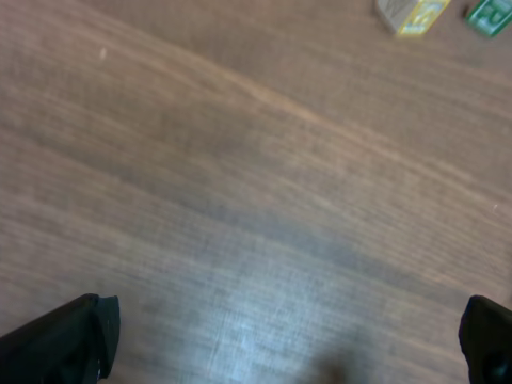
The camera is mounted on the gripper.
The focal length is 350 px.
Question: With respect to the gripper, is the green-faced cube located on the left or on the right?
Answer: Right.

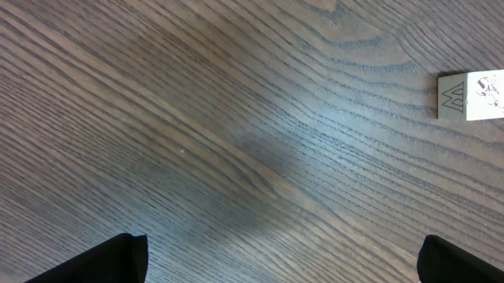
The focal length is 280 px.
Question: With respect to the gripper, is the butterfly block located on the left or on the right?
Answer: Right.

